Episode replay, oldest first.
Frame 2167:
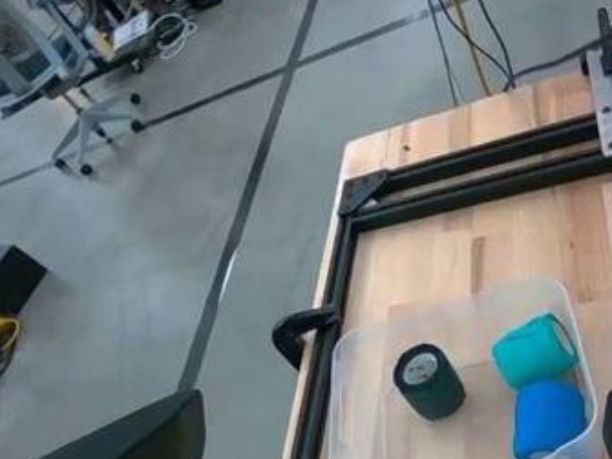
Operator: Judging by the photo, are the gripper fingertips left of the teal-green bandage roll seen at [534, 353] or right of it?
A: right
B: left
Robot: B
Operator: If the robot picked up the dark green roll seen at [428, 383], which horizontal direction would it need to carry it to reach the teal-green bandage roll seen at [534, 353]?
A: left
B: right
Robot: B
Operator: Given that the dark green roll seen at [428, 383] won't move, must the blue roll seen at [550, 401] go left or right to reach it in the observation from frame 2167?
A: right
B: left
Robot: B
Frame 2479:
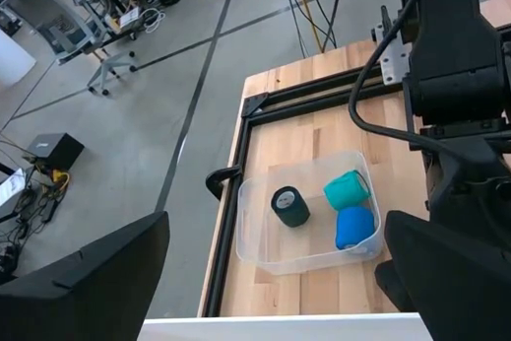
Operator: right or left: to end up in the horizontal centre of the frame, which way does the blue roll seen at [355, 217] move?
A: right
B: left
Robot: B
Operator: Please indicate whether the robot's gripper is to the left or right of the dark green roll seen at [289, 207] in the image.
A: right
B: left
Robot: B
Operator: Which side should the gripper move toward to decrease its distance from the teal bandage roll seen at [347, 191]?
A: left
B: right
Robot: B
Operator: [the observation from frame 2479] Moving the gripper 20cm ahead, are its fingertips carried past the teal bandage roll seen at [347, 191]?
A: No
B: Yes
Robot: A
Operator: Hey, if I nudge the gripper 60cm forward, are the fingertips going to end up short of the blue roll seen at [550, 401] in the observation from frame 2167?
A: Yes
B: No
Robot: B
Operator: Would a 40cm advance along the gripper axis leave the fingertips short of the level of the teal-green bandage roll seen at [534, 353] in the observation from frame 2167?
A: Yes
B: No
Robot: B
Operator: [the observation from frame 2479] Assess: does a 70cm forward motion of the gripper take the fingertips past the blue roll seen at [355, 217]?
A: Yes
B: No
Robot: A
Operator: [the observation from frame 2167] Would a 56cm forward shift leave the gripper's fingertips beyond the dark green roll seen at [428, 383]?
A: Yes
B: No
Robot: A
